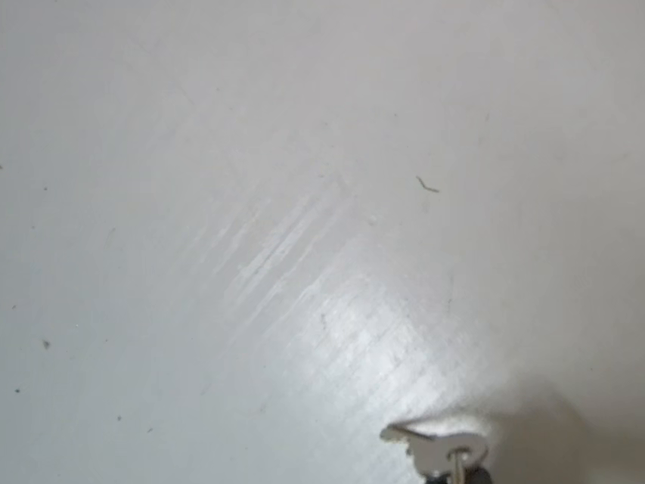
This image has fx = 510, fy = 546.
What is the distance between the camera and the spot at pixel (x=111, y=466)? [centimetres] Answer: Around 16.1 centimetres.
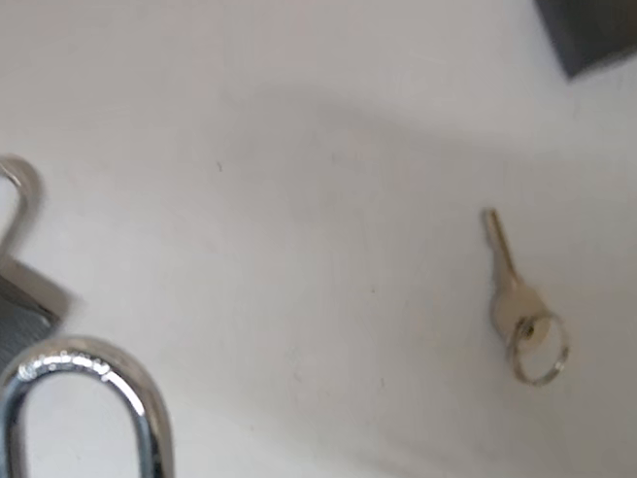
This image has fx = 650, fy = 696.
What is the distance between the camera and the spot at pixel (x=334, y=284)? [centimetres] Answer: Around 20.2 centimetres.
